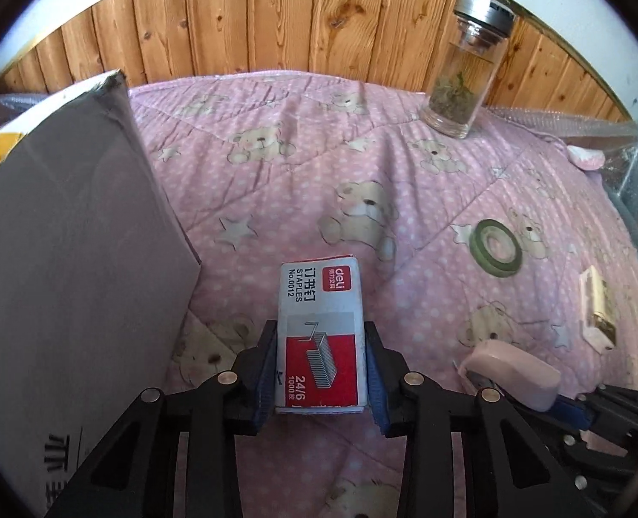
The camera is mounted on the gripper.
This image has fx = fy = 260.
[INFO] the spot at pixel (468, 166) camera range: 23.1 centimeters
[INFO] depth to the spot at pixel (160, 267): 9.3 centimeters
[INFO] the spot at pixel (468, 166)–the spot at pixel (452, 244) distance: 12.0 centimeters
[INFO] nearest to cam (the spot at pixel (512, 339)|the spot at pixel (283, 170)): the spot at pixel (512, 339)
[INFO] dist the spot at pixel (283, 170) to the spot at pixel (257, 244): 7.2 centimeters
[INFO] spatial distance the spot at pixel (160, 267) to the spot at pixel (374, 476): 14.0 centimeters
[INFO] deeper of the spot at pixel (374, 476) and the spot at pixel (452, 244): the spot at pixel (452, 244)
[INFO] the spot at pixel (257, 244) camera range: 15.9 centimeters
